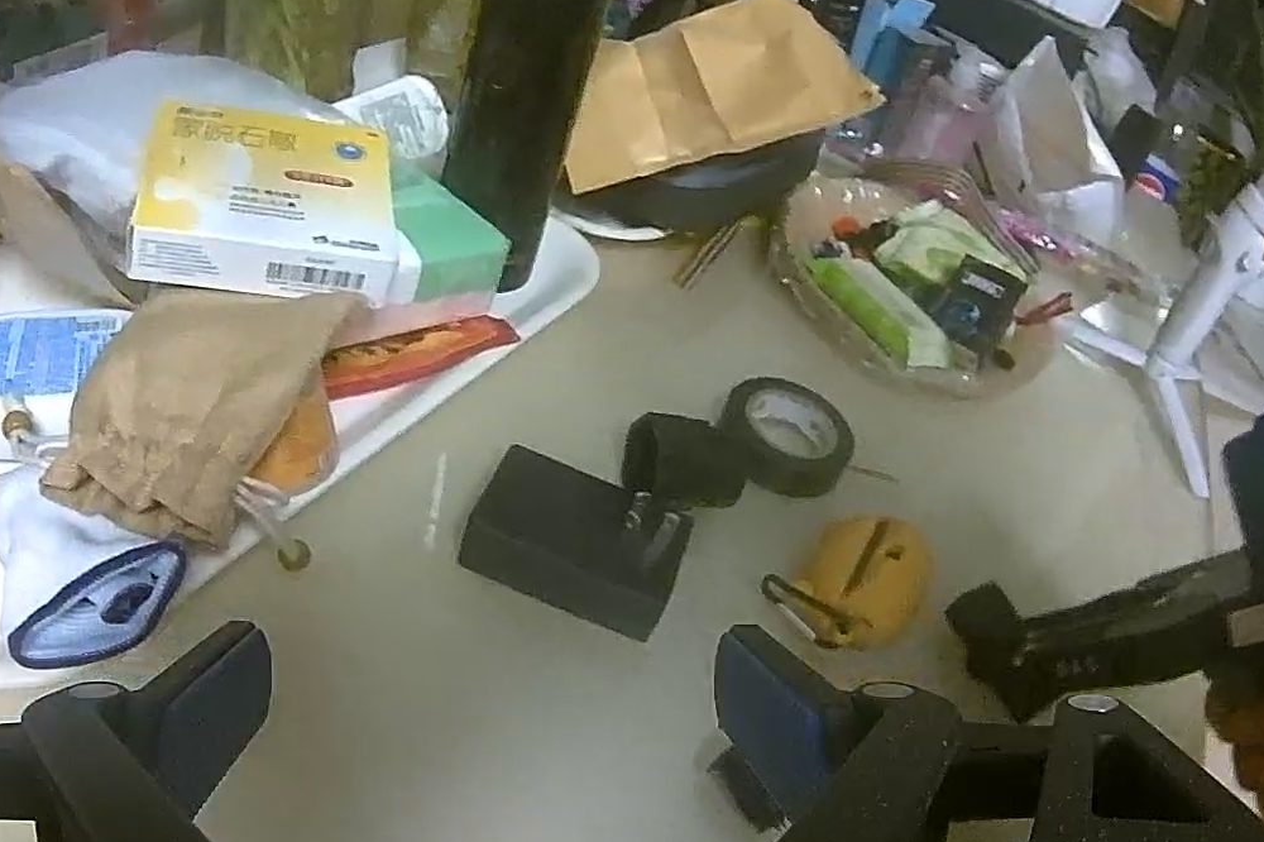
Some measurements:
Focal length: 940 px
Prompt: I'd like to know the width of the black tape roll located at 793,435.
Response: 2.8 in

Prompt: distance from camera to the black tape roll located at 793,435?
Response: 19.0 in

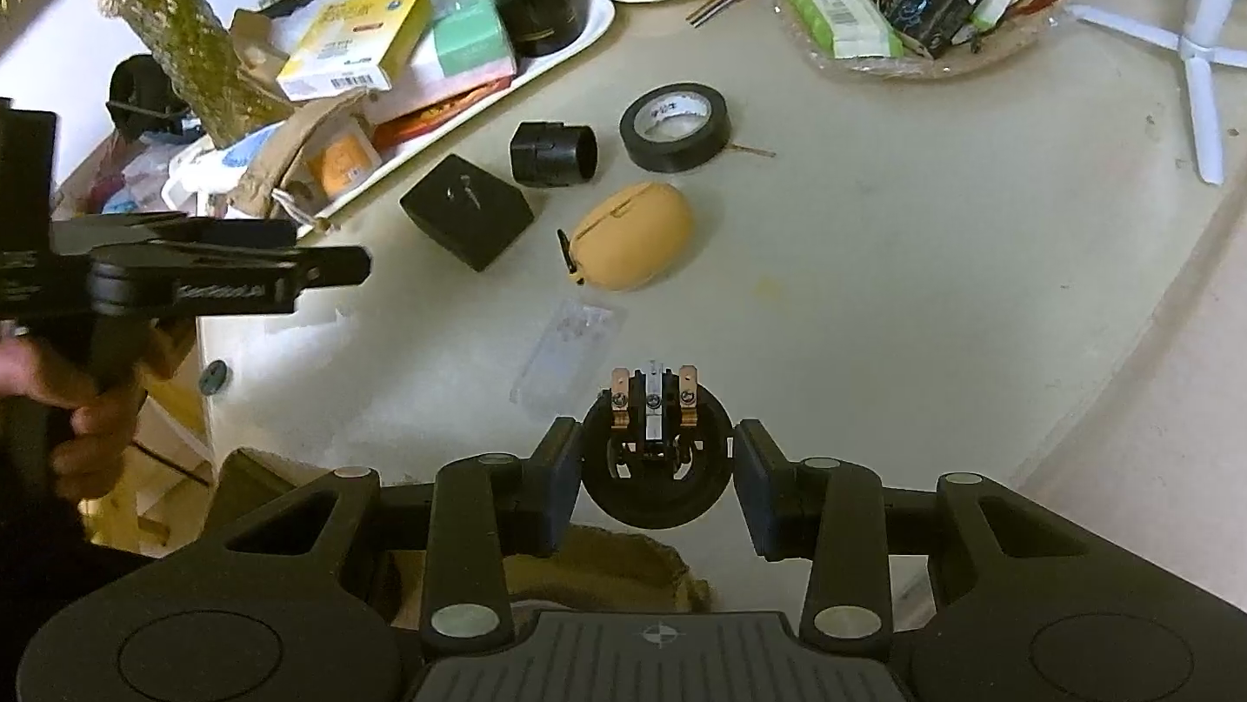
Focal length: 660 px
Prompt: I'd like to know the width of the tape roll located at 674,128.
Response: 2.7 in

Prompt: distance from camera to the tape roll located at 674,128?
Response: 17.0 in

